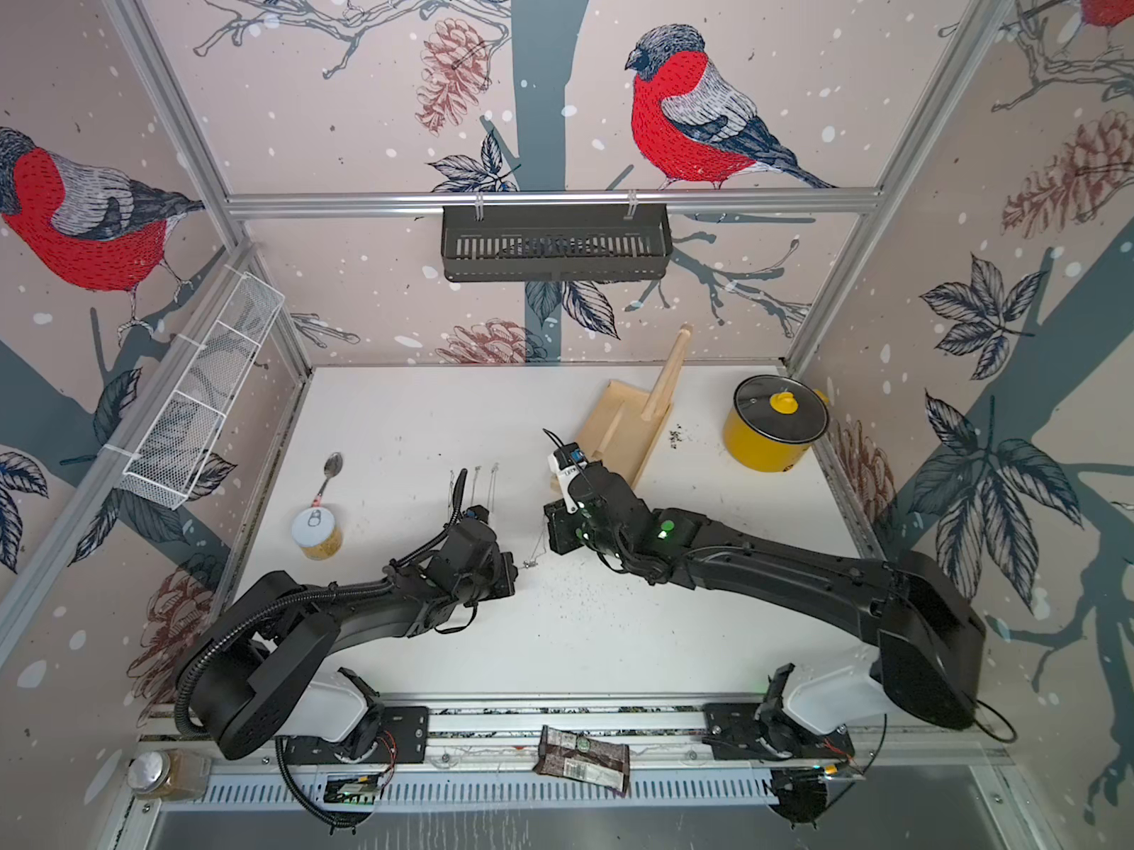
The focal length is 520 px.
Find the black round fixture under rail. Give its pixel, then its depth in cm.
(804, 799), 70.8 cm
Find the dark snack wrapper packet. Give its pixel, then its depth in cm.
(577, 756), 71.7 cm
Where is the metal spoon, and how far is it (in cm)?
(333, 464), 103.7 cm
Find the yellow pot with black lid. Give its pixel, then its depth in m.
(774, 420), 0.969 m
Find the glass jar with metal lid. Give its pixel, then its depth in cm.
(161, 774), 63.0 cm
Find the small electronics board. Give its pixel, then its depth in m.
(363, 790), 0.712 m
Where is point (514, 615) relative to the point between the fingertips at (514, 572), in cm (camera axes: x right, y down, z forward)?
0.0, 6.3, -3.1
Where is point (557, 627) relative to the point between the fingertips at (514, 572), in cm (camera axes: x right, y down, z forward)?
7.2, 7.7, -4.5
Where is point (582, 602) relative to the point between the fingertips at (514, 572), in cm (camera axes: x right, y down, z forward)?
11.7, 4.4, -2.2
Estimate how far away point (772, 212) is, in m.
0.98
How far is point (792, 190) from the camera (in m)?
0.94
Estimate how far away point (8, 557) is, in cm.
57.3
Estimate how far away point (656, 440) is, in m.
1.07
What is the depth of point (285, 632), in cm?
48.8
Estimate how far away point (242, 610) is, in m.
0.47
